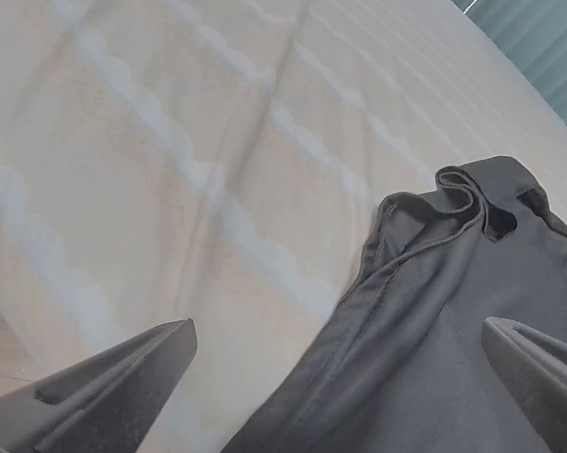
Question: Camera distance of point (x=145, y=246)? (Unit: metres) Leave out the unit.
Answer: 0.124

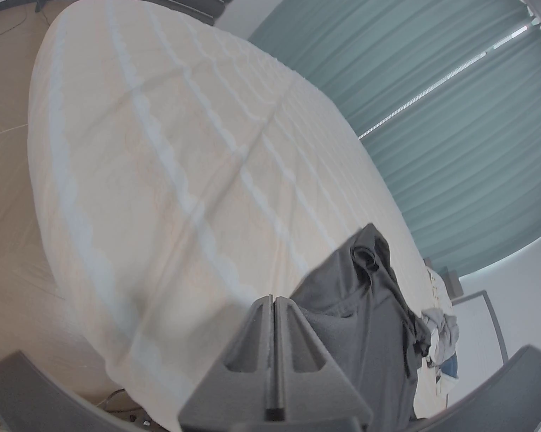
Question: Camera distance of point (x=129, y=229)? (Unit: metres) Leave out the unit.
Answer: 0.094

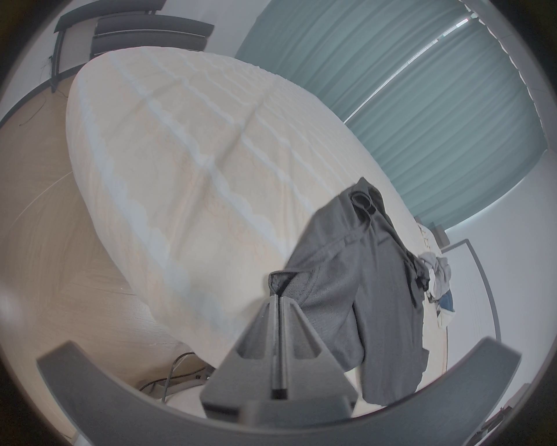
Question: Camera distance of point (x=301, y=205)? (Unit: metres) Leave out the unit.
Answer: 0.172

